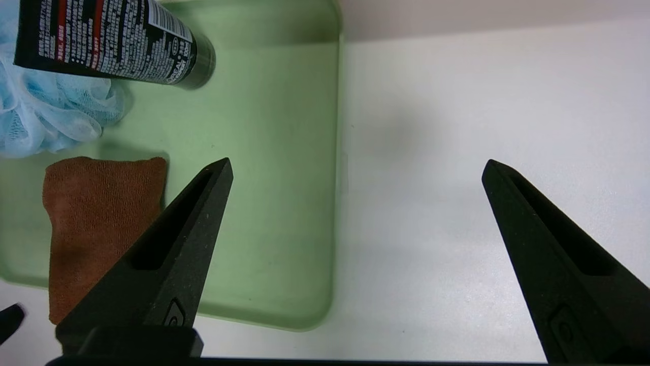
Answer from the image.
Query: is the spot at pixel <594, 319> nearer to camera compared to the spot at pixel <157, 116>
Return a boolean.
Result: true
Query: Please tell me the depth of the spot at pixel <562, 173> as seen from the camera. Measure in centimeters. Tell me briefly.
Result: About 22.5 cm.
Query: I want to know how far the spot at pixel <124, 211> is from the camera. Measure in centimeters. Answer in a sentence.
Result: It's about 26.2 cm away.
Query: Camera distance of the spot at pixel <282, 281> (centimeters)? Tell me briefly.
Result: Maybe 27.6 cm.
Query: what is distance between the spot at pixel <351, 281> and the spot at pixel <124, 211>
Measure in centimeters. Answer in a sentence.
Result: The distance is about 18.9 cm.
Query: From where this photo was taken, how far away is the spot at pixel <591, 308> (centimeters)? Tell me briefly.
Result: 7.0 cm.
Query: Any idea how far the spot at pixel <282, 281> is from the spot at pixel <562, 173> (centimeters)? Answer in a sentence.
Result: The distance is about 22.4 cm.
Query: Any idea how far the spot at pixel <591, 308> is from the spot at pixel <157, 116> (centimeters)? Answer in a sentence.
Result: They're about 32.5 cm apart.
